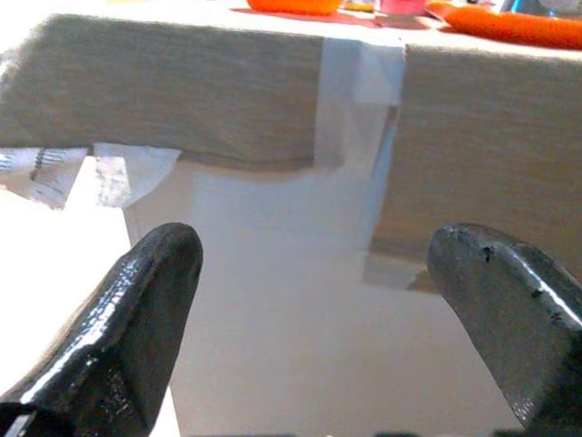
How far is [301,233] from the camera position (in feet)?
0.972

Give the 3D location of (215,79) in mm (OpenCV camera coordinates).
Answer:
(-47, -87, 231)

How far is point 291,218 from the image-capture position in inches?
11.40

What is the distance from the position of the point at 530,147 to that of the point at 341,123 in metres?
0.112

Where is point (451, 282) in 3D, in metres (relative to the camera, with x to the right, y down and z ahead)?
(0.041, 0.016, 0.095)

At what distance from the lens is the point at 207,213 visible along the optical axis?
301 millimetres

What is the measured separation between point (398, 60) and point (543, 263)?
0.554ft

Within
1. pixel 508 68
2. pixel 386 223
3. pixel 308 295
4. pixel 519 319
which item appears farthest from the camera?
pixel 308 295

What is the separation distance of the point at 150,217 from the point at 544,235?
0.295 m

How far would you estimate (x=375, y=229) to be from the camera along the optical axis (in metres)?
0.278

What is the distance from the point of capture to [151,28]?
0.724 feet

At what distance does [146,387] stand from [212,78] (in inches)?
7.98

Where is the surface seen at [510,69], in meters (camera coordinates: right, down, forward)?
(0.119, -0.081, 0.199)

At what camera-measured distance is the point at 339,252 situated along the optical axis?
0.299 m

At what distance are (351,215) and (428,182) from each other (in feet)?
0.198

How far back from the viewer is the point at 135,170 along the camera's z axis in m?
0.283

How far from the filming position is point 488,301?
81mm

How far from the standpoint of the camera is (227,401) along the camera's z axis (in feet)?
1.585

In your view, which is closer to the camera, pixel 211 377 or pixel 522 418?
pixel 522 418

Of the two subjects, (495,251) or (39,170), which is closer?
(495,251)

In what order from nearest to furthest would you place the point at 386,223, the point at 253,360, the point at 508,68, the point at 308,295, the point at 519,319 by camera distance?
the point at 519,319 → the point at 508,68 → the point at 386,223 → the point at 308,295 → the point at 253,360

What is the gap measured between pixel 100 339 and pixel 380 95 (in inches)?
8.04
